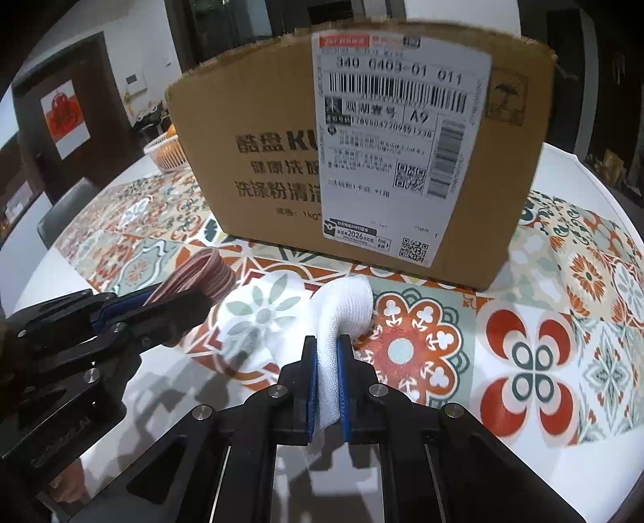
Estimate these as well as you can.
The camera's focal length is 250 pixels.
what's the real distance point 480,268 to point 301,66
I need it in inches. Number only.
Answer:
5.8
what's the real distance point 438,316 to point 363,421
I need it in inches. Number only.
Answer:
3.8
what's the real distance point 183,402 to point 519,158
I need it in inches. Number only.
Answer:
8.9
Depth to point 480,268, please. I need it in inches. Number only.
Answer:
5.1
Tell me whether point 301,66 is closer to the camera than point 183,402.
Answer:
Yes
